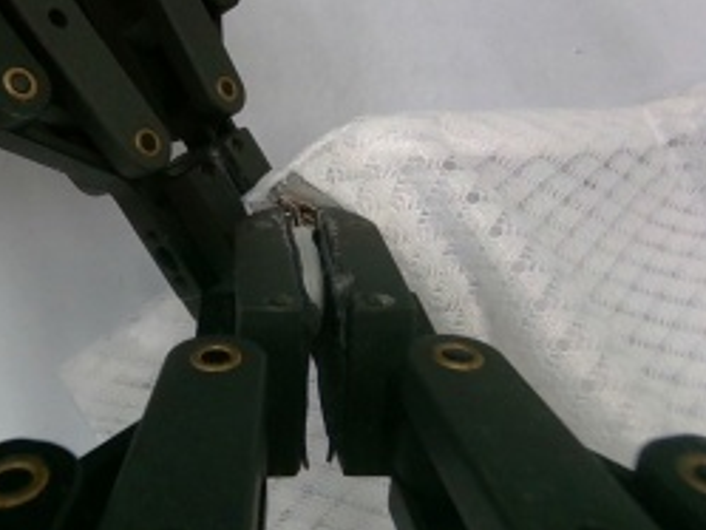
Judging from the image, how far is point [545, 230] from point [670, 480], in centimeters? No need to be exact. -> Looks like 10 cm.
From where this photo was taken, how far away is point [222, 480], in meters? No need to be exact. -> 0.05 m or so.
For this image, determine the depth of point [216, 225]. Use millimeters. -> Maybe 114 mm.
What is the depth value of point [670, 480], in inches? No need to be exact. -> About 2 in from the camera.
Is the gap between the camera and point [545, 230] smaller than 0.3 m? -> Yes.
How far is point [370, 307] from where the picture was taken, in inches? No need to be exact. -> It's roughly 3 in from the lens.
